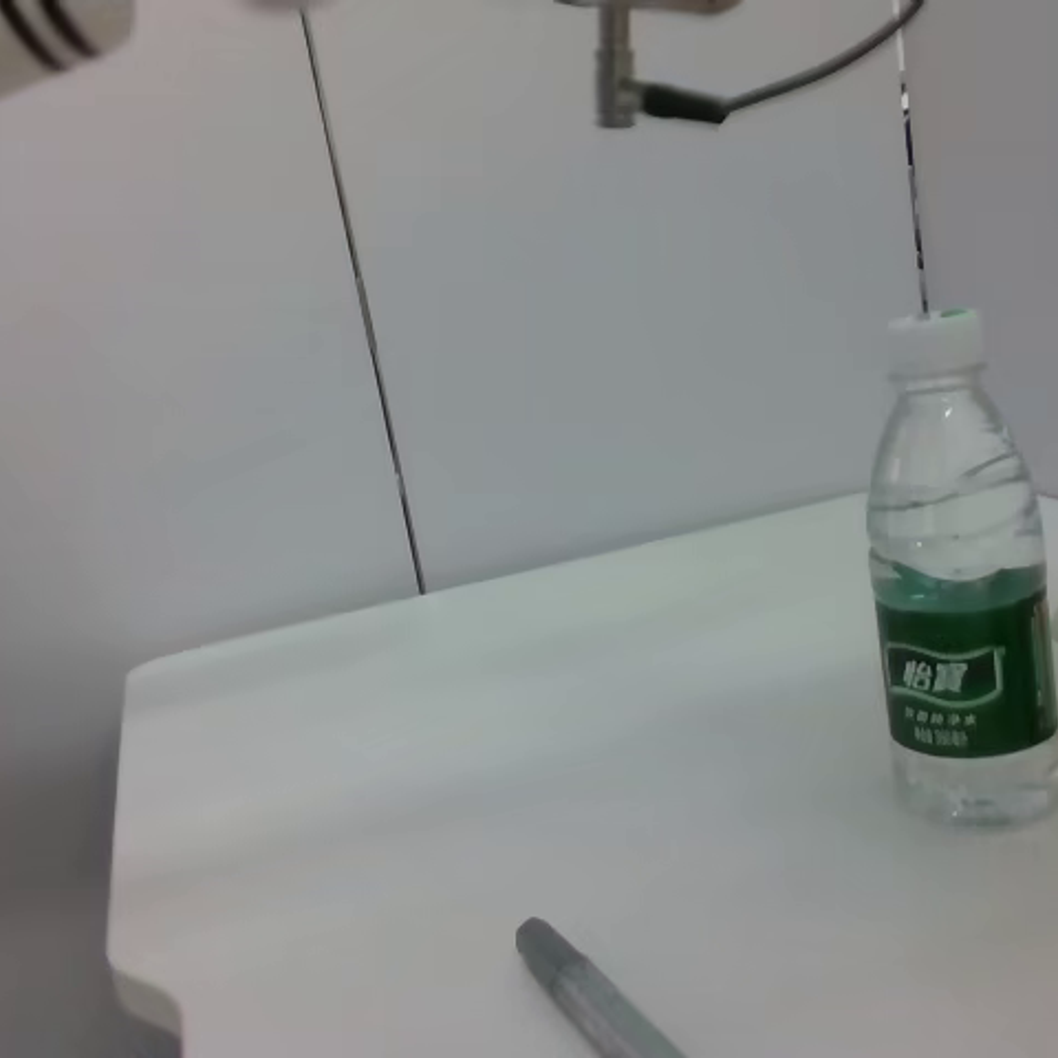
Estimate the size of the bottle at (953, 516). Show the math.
Physical size ~ 17.6 cm
Edges: (938, 317), (978, 824)
Size in pixels = sqrt((978 - 938)**2 + (824 - 317)**2) = 509 px
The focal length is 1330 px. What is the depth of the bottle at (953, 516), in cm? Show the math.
Distance from the camera = focal length * physical size / size in pixels = 1330 * 17.6 / 509 = 46.0 cm
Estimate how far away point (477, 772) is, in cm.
59.0
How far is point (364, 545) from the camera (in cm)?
90.6
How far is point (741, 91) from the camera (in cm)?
93.5
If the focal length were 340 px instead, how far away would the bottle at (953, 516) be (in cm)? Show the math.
Distance from the camera = focal length * physical size / size in pixels = 340 * 17.6 / 509 = 11.8 cm
